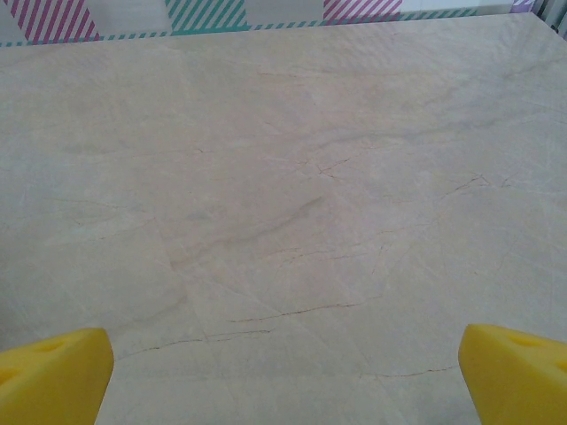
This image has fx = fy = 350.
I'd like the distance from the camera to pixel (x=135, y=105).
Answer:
28.9 cm
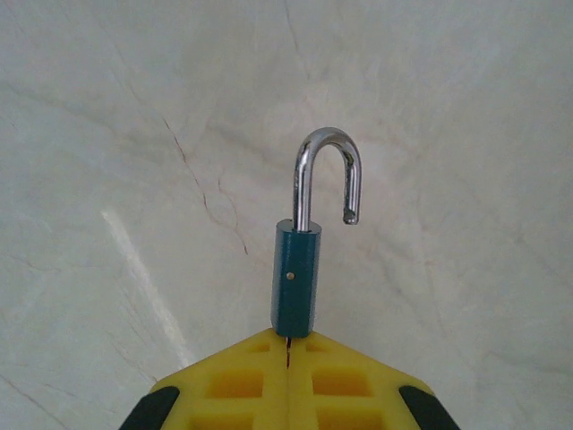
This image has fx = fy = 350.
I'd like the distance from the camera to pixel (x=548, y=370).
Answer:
13.8 cm
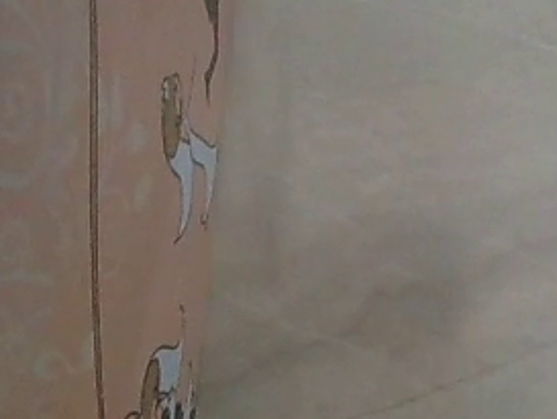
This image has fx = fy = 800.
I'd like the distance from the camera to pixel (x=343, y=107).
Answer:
13.5 cm
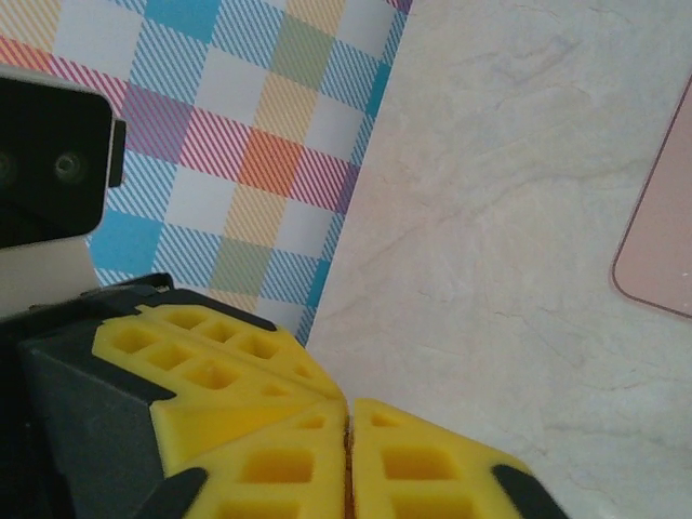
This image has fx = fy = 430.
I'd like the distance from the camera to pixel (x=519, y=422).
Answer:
32.7 cm
